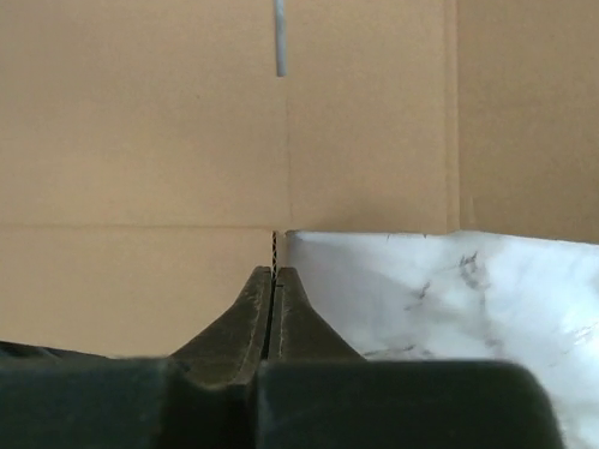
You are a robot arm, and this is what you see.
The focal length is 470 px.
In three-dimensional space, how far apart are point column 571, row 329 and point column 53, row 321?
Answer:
about 237 mm
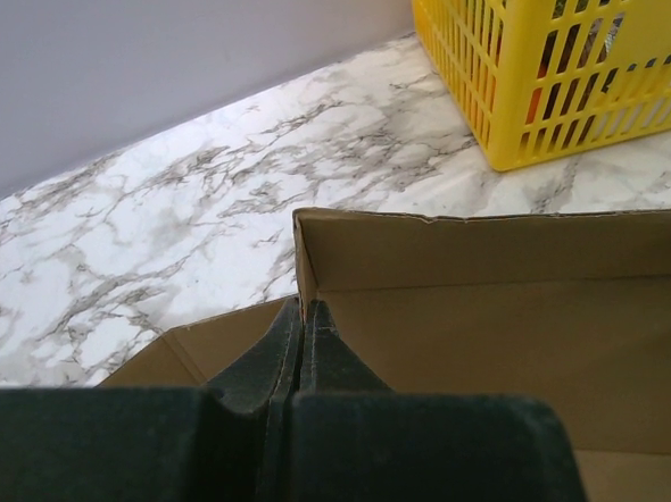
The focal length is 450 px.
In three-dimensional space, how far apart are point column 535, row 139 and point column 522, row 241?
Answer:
about 245 mm
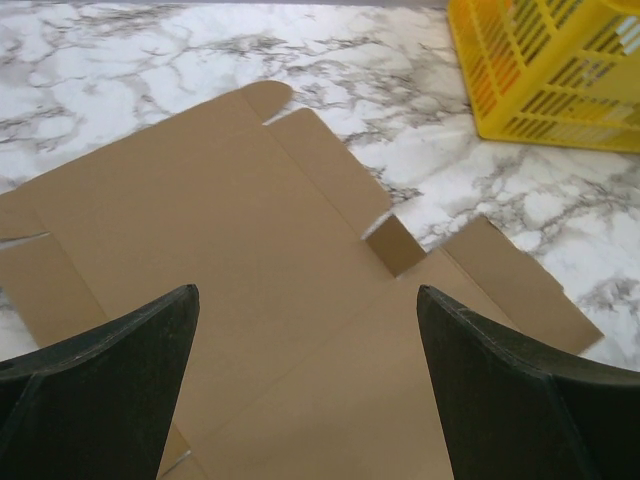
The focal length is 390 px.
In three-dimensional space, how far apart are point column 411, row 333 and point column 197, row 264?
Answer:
about 230 mm
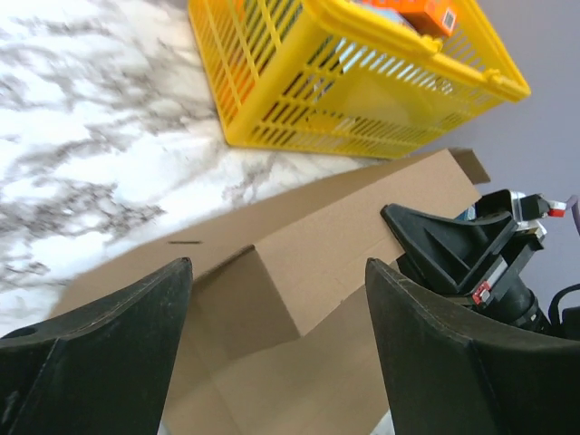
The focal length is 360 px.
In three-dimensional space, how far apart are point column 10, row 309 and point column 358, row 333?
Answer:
about 367 mm
